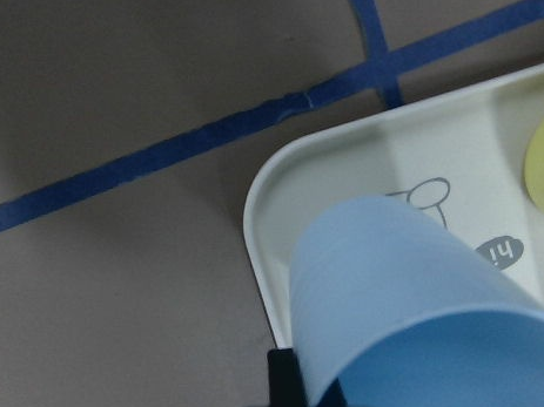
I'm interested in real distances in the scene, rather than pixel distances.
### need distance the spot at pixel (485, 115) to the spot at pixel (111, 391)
0.189 meters

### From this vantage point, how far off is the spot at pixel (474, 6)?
0.211 meters

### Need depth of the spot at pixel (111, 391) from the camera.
0.224 meters

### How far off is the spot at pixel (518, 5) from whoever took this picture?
0.215 meters

